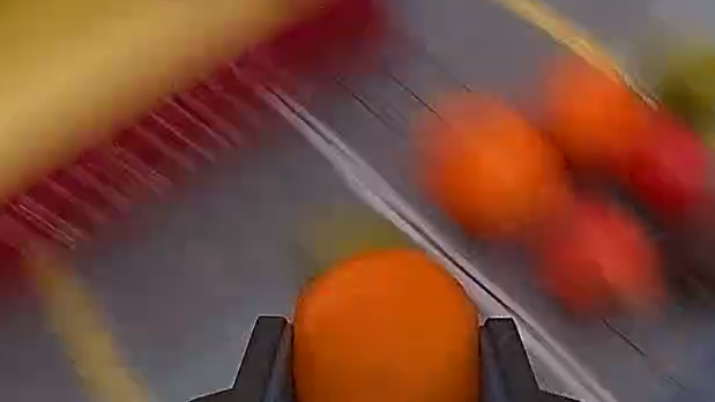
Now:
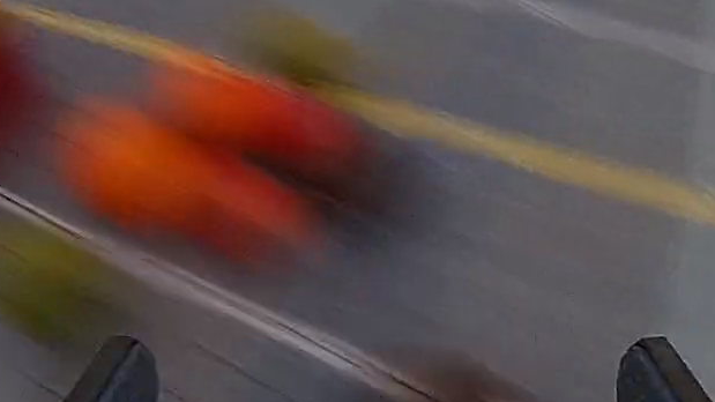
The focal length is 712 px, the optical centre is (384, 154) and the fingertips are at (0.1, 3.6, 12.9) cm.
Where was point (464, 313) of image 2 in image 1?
out of view
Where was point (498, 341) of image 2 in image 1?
out of view
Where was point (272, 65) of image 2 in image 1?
[661, 81]
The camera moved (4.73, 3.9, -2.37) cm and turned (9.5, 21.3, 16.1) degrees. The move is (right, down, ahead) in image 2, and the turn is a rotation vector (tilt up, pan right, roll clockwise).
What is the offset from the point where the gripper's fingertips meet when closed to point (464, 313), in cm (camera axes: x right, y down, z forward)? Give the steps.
Same point in image 1: out of view, so can't triangulate
Estimated depth: about 21.6 cm
Right of the camera = (x - centre x) * depth / focal length = (464 - 384) * 21.6 / 712 = 2.4 cm
Down from the camera = (y - centre y) * depth / focal length = (313 - 154) * 21.6 / 712 = 4.8 cm
Offset = (right, down, depth) - fingertips = (2.4, 4.8, 21.6) - (0.1, 3.6, 12.9) = (2.3, 1.2, 8.7) cm
Between the fingers? no
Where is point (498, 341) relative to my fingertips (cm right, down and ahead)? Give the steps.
Same point in image 1: out of view, so can't triangulate
Estimated depth: about 20.8 cm
Right of the camera: about 3.4 cm
Down from the camera: about 5.6 cm
Offset = (right, down, depth) - fingertips = (3.4, 5.6, 20.8) - (0.1, 3.6, 12.9) = (3.3, 2.0, 7.9) cm
Between the fingers? no
